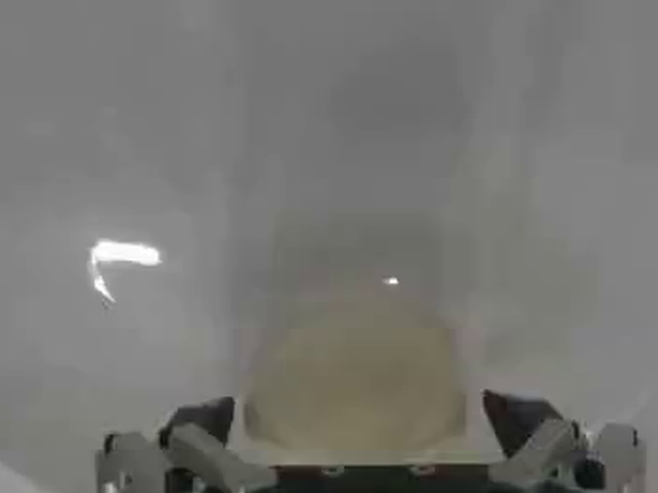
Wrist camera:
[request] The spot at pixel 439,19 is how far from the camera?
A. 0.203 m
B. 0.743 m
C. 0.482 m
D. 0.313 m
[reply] A
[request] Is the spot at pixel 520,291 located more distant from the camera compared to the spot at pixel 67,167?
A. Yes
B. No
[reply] A
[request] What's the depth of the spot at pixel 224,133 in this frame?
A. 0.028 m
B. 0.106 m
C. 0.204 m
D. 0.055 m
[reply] C
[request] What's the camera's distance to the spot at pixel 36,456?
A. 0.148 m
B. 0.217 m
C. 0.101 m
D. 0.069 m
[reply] B
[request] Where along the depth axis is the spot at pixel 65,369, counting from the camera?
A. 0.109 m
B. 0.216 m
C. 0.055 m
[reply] B
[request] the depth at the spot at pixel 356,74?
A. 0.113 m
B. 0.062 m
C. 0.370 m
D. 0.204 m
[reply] D
